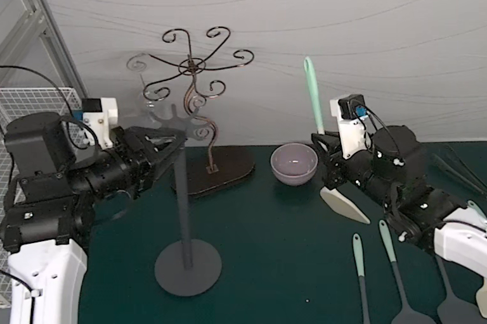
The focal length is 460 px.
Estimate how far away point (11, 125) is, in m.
0.531
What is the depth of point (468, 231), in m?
0.578
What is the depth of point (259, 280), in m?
0.978
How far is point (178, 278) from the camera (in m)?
0.980
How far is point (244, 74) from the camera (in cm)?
92.6
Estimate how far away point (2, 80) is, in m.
0.806
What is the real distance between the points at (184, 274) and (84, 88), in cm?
51.5
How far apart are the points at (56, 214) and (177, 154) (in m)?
0.221
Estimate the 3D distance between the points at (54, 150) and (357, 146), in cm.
40.9
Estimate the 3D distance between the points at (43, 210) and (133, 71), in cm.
50.3
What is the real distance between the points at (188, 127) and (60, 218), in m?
0.252
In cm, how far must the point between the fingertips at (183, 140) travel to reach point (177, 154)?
2.2
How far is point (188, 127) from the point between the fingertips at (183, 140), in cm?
2.3
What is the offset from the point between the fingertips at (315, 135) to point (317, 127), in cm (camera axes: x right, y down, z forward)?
0.3, -1.0, -2.2
